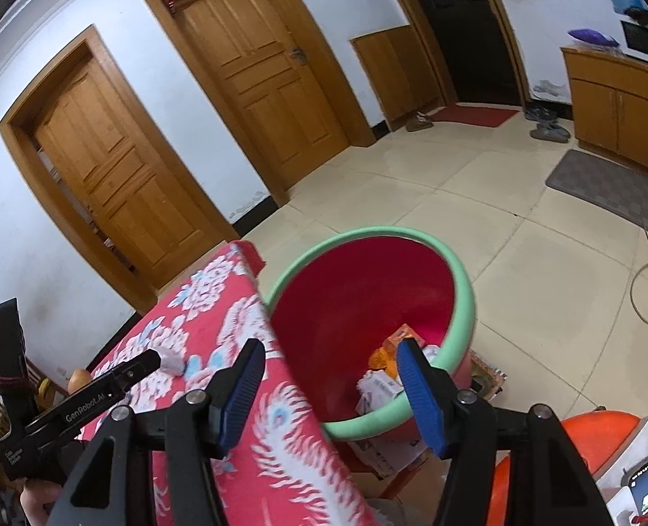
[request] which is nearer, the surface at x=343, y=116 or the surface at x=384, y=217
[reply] the surface at x=384, y=217
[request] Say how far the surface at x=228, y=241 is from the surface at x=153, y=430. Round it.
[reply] 195 centimeters
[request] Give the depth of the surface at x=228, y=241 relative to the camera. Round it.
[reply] 190 centimeters
